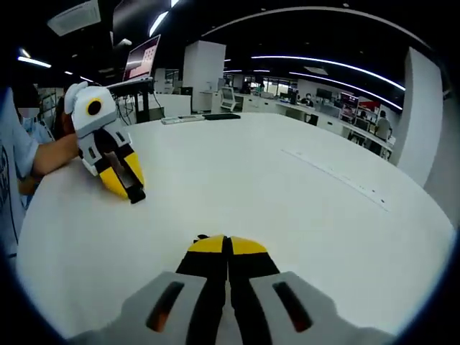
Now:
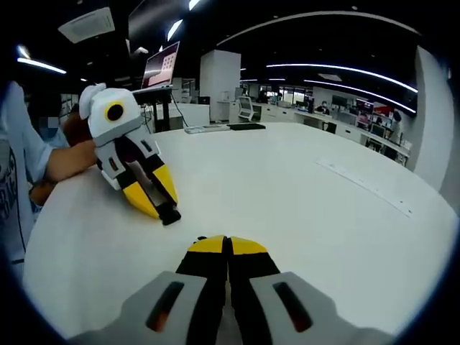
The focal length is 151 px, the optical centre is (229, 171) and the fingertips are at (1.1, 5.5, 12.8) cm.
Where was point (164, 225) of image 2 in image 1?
[131, 204]
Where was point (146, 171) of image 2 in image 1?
[120, 159]
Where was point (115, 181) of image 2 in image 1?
[93, 167]
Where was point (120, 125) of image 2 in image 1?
[98, 119]
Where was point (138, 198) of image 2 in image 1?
[111, 180]
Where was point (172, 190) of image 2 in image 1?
[139, 174]
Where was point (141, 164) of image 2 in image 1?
[117, 154]
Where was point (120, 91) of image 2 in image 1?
[99, 89]
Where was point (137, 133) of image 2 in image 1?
[113, 125]
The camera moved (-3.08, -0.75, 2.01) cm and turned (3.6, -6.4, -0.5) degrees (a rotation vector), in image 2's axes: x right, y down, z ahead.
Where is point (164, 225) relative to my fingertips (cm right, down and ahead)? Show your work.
In image 1: (131, 204)
Lens distortion: large, but it mostly cancels out here
With the camera's turn undone = (131, 204) rotated by (-3.6, 6.4, 0.5) degrees = (152, 211)
Disparity in y = 211 - 225 = -14 px
Pixels from centre = 211 - 171 = 40 px
Depth = (focal length * move down - pixels from centre * move ahead) / disparity = (151 * (-0.75) - 40 * 2.01) / (-14) = (-113.25 - 80.4) / (-14) = -193.65 / (-14) = 13.8 cm
Right of the camera: about -6.8 cm
Down from the camera: about 5.6 cm
From the fingertips = (right, down, depth) - fingertips = (-6.8, 5.6, 13.8) - (1.1, 5.5, 12.8) = (-7.9, 0.1, 1.0) cm
Between the fingers? no
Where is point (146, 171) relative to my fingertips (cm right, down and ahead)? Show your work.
In image 1: (120, 159)
Lens distortion: too large to triangulate
Depth by eye: about 18.0 cm
Right of the camera: about -11.2 cm
Down from the camera: about 0.0 cm
From the fingertips = (right, down, depth) - fingertips = (-11.2, 0.0, 18.0) - (1.1, 5.5, 12.8) = (-12.3, -5.5, 5.2) cm
Between the fingers? no
